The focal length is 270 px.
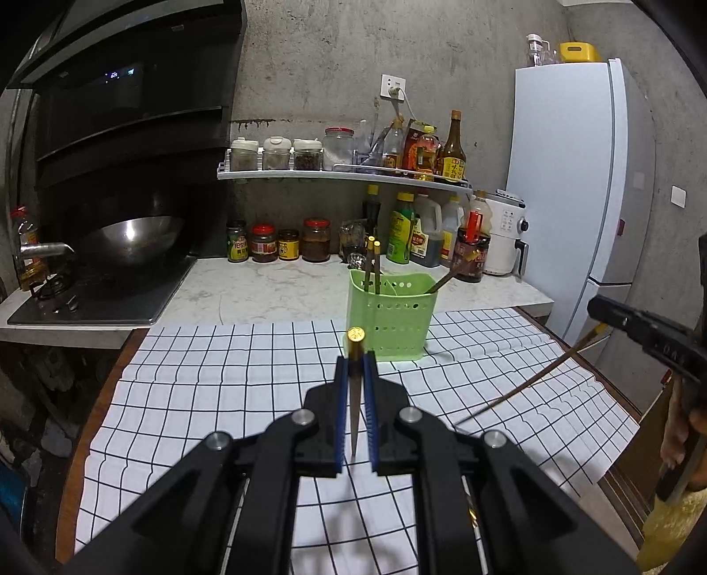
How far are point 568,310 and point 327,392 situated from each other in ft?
3.25

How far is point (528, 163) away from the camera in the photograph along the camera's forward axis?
816 mm

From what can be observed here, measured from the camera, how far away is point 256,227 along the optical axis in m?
0.79

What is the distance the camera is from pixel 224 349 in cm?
43.4

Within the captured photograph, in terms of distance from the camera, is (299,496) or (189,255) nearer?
(299,496)

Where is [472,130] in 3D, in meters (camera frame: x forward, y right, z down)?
(0.841, 0.468, -0.656)

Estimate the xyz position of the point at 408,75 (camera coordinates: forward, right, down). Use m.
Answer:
(0.699, 0.194, -0.774)

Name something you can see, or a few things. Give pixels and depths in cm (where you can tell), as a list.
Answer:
- fridge (575, 177)
- wok (133, 239)
- checked cloth (220, 376): 37.0 cm
- brown chopstick (355, 398)
- green perforated holder (390, 318): 42.1 cm

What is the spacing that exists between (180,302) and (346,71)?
0.85 metres

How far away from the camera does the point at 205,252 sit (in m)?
0.82

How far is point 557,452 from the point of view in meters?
0.27

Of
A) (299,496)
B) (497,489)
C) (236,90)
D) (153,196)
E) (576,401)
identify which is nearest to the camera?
(497,489)

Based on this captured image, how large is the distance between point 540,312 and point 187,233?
1.22m

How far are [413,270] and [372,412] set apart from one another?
83.0 centimetres

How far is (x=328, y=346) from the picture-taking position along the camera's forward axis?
0.48 metres

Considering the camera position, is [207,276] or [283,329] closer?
[283,329]

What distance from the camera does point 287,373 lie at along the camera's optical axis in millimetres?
398

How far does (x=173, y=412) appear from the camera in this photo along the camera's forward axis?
0.962ft
